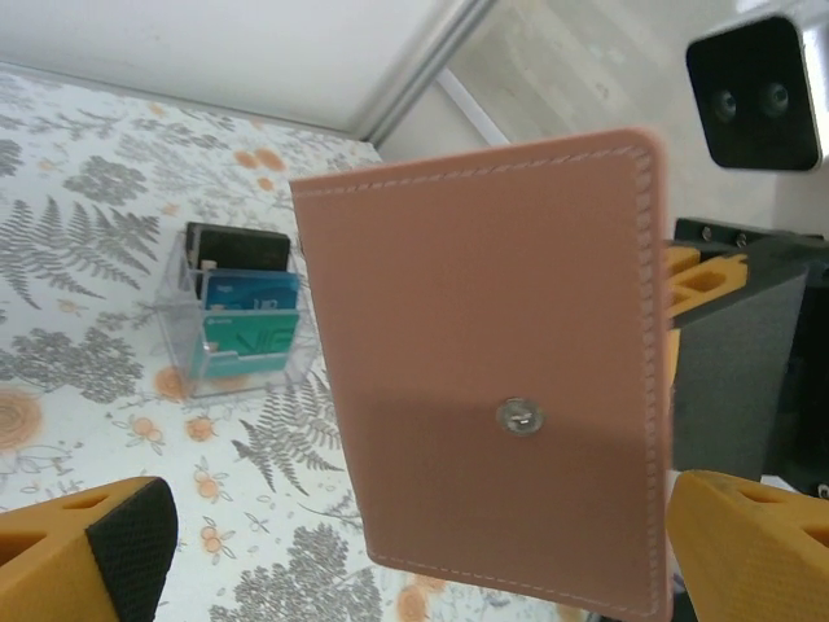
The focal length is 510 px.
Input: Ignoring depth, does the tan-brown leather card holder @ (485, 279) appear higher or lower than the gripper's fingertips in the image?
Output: higher
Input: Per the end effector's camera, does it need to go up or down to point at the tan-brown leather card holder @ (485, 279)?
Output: up
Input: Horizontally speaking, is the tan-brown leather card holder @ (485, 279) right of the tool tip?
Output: yes
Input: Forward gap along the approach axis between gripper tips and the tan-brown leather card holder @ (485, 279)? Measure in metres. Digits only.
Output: 0.016
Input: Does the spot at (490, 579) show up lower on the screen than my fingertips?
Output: yes
